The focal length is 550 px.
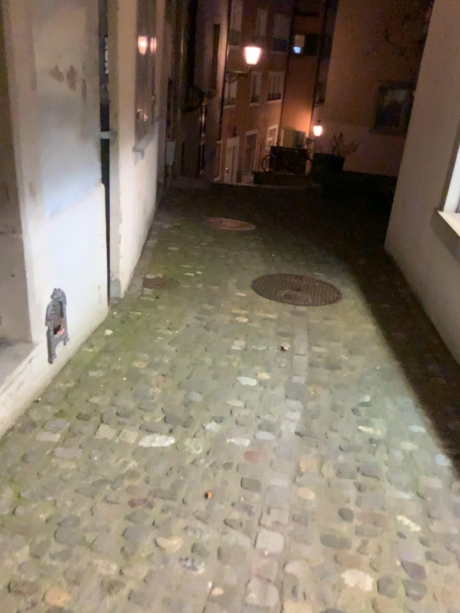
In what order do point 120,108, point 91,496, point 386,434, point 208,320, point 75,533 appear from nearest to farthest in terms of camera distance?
1. point 75,533
2. point 91,496
3. point 386,434
4. point 120,108
5. point 208,320

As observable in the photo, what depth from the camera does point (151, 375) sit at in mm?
2673

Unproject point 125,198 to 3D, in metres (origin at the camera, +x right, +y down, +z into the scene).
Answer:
(-0.67, -0.68, 3.48)

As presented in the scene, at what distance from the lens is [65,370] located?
2.62 metres

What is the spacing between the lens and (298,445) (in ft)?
7.36

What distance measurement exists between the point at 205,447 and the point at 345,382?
38.0 inches

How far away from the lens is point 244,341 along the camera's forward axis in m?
3.19

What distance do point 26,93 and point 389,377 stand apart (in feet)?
7.13

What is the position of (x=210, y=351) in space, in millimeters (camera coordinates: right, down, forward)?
(-107, 251, 3010)

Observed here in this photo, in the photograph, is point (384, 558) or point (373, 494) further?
point (373, 494)

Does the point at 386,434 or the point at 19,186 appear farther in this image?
the point at 386,434

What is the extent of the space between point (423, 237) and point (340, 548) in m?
2.87

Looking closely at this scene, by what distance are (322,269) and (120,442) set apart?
3.03 metres

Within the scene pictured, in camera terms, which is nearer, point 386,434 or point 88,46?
point 386,434

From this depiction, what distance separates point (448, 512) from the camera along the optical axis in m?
1.91

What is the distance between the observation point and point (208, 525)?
1763 mm

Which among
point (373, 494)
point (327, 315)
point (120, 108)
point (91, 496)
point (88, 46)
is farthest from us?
point (327, 315)

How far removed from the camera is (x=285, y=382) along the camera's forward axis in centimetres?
276

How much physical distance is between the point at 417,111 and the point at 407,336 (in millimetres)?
1994

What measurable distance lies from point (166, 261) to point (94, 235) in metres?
1.60

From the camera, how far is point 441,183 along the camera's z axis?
154 inches

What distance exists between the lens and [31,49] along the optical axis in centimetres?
199

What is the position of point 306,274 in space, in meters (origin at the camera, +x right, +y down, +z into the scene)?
(0.64, -0.27, 4.58)
